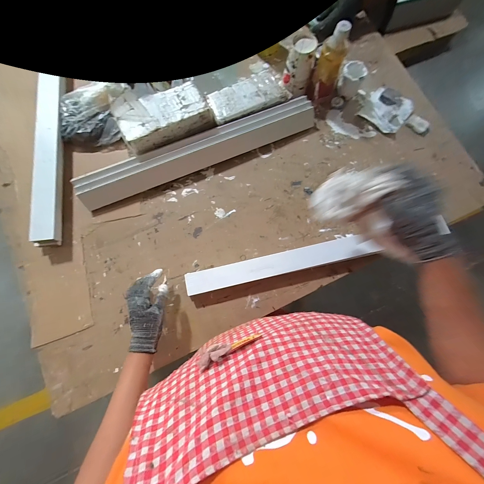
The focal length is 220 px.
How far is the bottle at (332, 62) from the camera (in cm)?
57.3
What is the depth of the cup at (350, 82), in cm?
62.9
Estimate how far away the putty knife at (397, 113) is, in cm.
63.4
